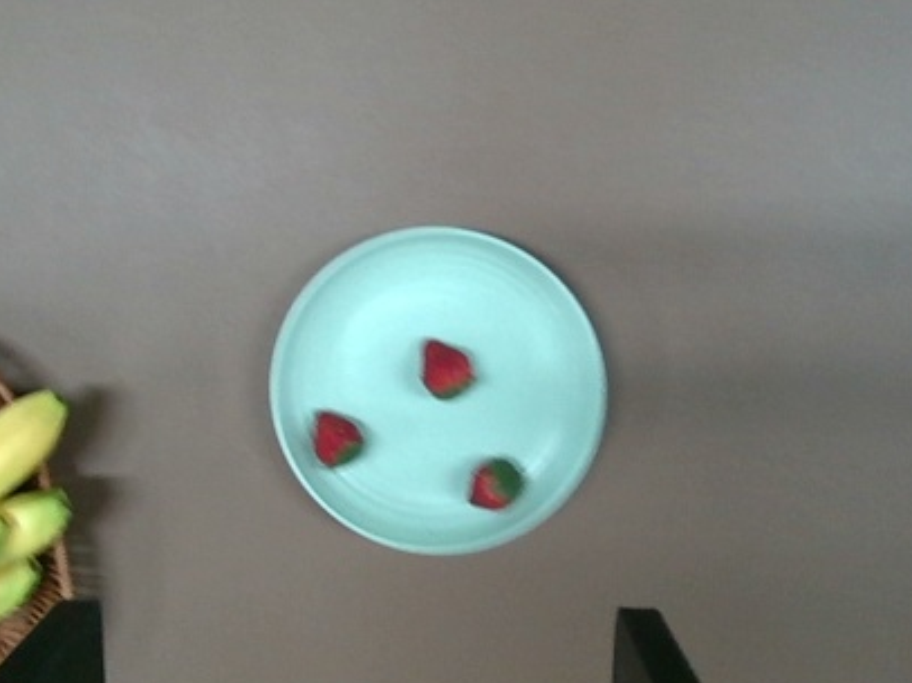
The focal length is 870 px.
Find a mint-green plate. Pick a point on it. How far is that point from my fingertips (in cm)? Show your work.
Where the fingertips would meet: at (360, 658), depth ≈ 16.4 cm
Mint-green plate: at (415, 285), depth ≈ 53.0 cm
Ahead = object depth − fingertip depth = 53.0 − 16.4 = 36.6 cm
Right of the fingertips ≈ 1.1 cm
Down from the fingertips ≈ -8.9 cm
Total distance = √(ahead² + right² + down²) = √(36.6² + 1.1² + (-8.9)²) = 37.7 cm
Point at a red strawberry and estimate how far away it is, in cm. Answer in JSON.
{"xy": [449, 377], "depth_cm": 51.3}
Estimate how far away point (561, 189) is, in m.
0.52
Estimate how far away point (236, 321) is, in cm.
54.3
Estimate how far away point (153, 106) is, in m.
0.53
